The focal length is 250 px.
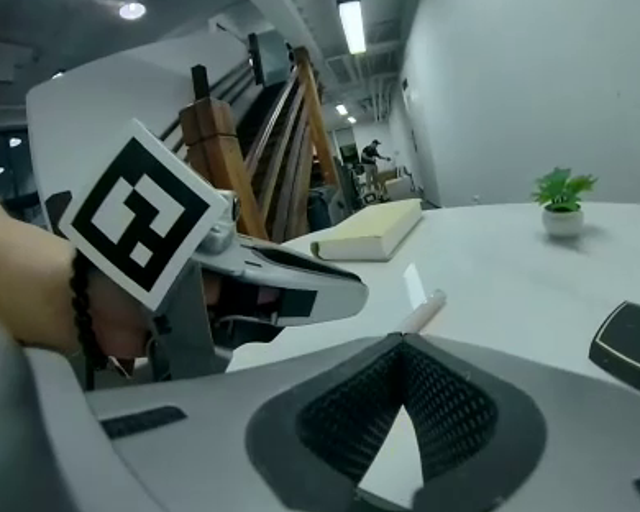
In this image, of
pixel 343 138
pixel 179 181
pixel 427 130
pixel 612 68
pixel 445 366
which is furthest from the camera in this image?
pixel 343 138

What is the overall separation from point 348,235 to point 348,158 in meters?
4.459

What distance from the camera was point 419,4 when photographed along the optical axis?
55.05 inches

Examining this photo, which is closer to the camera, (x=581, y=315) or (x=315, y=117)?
(x=581, y=315)

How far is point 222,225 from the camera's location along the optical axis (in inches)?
6.07

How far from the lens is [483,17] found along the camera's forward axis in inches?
25.87

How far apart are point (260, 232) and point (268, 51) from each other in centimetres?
522.3

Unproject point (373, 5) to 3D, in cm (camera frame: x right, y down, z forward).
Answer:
(36.5, -281.1, 194.7)

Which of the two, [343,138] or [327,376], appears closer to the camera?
[327,376]

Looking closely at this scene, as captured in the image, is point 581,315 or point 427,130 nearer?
point 581,315

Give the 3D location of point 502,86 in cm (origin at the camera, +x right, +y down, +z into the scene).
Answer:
(78.3, -77.5, 74.2)

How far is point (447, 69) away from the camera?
1.330 m

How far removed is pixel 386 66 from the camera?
3410 mm

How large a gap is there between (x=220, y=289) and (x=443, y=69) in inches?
83.85

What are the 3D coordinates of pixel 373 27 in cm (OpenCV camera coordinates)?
(47.2, -299.6, 241.6)

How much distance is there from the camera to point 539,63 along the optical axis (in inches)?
18.14

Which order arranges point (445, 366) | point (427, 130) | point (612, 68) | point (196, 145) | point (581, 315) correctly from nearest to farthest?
point (445, 366)
point (581, 315)
point (612, 68)
point (196, 145)
point (427, 130)

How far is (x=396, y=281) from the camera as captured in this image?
1.119ft

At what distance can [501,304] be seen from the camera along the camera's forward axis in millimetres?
213

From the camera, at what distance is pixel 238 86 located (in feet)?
12.437

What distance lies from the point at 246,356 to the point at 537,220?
50.2 cm

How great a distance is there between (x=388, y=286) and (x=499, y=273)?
0.500 ft

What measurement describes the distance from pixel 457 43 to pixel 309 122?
1926 millimetres
